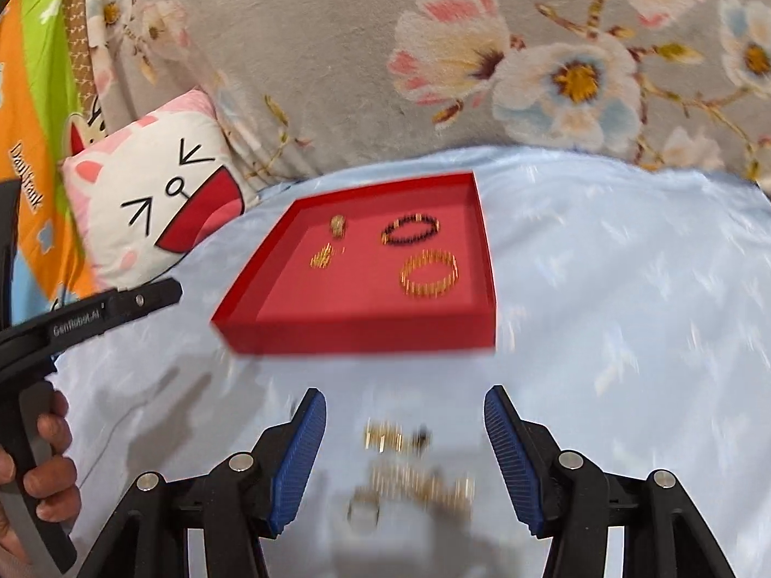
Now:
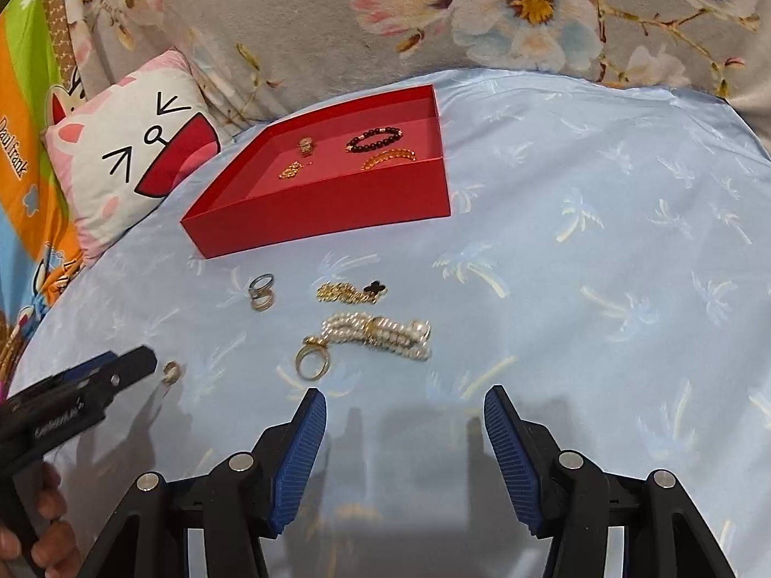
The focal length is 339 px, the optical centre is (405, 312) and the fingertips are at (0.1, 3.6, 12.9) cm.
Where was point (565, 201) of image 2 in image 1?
[604, 340]
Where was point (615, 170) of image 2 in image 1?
[654, 294]
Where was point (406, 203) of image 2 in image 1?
[453, 341]
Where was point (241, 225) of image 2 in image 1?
[275, 336]
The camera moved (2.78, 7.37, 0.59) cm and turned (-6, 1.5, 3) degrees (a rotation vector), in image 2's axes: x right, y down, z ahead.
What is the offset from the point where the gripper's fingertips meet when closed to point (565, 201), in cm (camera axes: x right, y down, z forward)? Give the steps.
Same point in image 1: (604, 340)
Lens distortion: too large to triangulate
Depth by eye ≈ 22.8 cm
Right of the camera ≈ 12.2 cm
Down from the camera ≈ -8.5 cm
From the fingertips = (right, down, depth) − fingertips = (12.2, -8.5, 22.8) − (0.1, 3.6, 12.9) = (12.1, -12.1, 9.9) cm
Is that point where the fingertips would close? no
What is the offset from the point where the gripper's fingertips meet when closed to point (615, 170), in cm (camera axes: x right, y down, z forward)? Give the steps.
Same point in image 1: (654, 294)
Lens distortion: too large to triangulate
Depth by eye ≈ 23.8 cm
Right of the camera ≈ 18.6 cm
Down from the camera ≈ -12.6 cm
From the fingertips = (right, down, depth) − fingertips = (18.6, -12.6, 23.8) − (0.1, 3.6, 12.9) = (18.5, -16.2, 10.9) cm
Is that point where the fingertips would close? no
